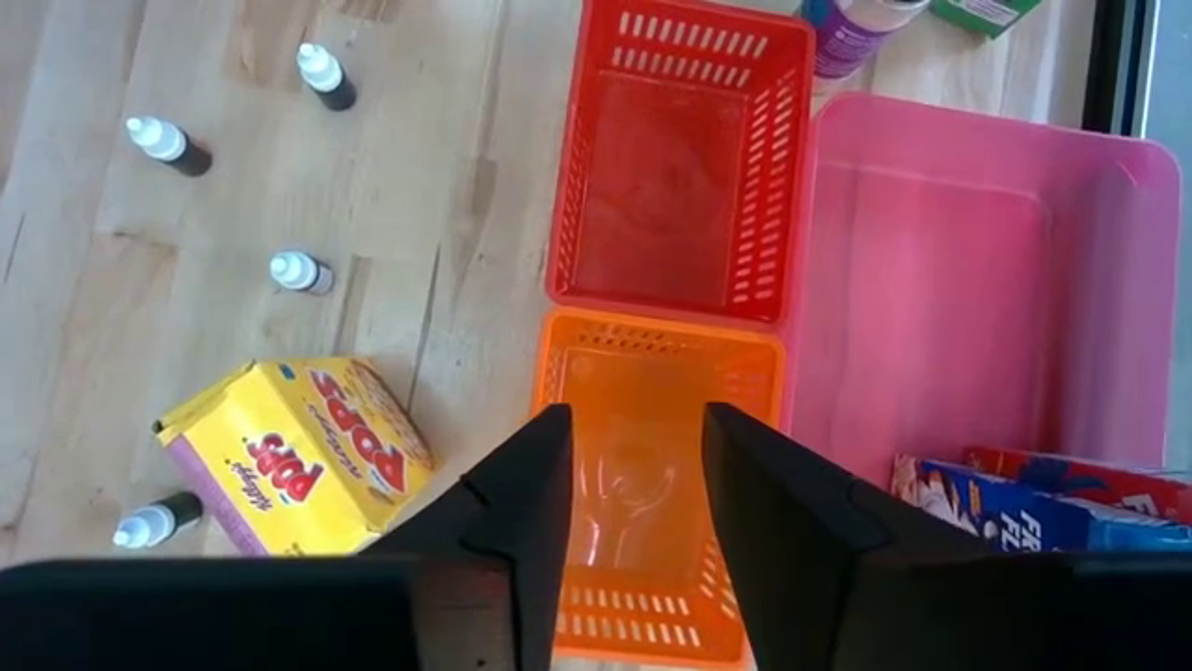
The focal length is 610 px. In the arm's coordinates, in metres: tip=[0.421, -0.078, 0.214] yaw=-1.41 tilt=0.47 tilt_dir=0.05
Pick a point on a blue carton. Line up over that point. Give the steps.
Blue carton: at (1029, 520)
Spot straight below the gripper: (591, 412)
Offset right in the image ≈ 0.174 m
Offset up in the image ≈ -0.041 m
Image right, in the arm's axes = (cos(yaw), sin(yaw)) = (cos(-1.41), sin(-1.41)) = (0.160, -0.987)
Image up, in the arm's axes = (-sin(yaw), cos(yaw)) = (0.987, 0.160)
Move = offset right * image right + offset up * image up = 0.174 * (0.160, -0.987) + (-0.041) * (0.987, 0.160) = (-0.013, -0.178) m
Goal = tip + move = (0.421, -0.078) + (-0.013, -0.178) = (0.408, -0.256) m
Distance to move = sqrt((-0.013)^2 + (-0.178)^2) = 0.178 m
Already lined up (within 0.02 m)? 0.178 >= 0.02, so no
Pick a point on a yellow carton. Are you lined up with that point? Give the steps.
Yellow carton: at (295, 448)
Spot straight below the gripper: (591, 412)
Offset right in the image ≈ -0.103 m
Offset up in the image ≈ -0.010 m
Image right, in the arm's axes = (cos(yaw), sin(yaw)) = (cos(-1.41), sin(-1.41)) = (0.160, -0.987)
Image up, in the arm's axes = (-sin(yaw), cos(yaw)) = (0.987, 0.160)
Move = offset right * image right + offset up * image up = -0.103 * (0.160, -0.987) + (-0.010) * (0.987, 0.160) = (-0.026, 0.100) m
Goal = tip + move = (0.421, -0.078) + (-0.026, 0.100) = (0.395, 0.022) m
Distance to move = sqrt((-0.026)^2 + 0.100^2) = 0.103 m
Lined up (within 0.02 m)? 0.103 >= 0.02, so no
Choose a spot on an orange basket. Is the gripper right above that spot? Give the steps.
Orange basket: at (636, 369)
Spot straight below the gripper: (591, 412)
Offset right in the image ≈ 0.023 m
Offset up in the image ≈ 0.024 m
Image right, in the arm's axes = (cos(yaw), sin(yaw)) = (cos(-1.41), sin(-1.41)) = (0.160, -0.987)
Image up, in the arm's axes = (-sin(yaw), cos(yaw)) = (0.987, 0.160)
Move = offset right * image right + offset up * image up = 0.023 * (0.160, -0.987) + 0.024 * (0.987, 0.160) = (0.027, -0.019) m
Goal = tip + move = (0.421, -0.078) + (0.027, -0.019) = (0.448, -0.097) m
Distance to move = sqrt(0.027^2 + (-0.019)^2) = 0.033 m
Lined up (within 0.02 m)? 0.033 >= 0.02, so no
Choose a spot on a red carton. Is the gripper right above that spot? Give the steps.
Red carton: at (1103, 483)
Spot straight below the gripper: (591, 412)
Offset right in the image ≈ 0.216 m
Offset up in the image ≈ -0.028 m
Image right, in the arm's axes = (cos(yaw), sin(yaw)) = (cos(-1.41), sin(-1.41)) = (0.160, -0.987)
Image up, in the arm's axes = (-sin(yaw), cos(yaw)) = (0.987, 0.160)
Move = offset right * image right + offset up * image up = 0.216 * (0.160, -0.987) + (-0.028) * (0.987, 0.160) = (0.007, -0.218) m
Goal = tip + move = (0.421, -0.078) + (0.007, -0.218) = (0.428, -0.296) m
Distance to move = sqrt(0.007^2 + (-0.218)^2) = 0.218 m
Lined up (within 0.02 m)? 0.218 >= 0.02, so no
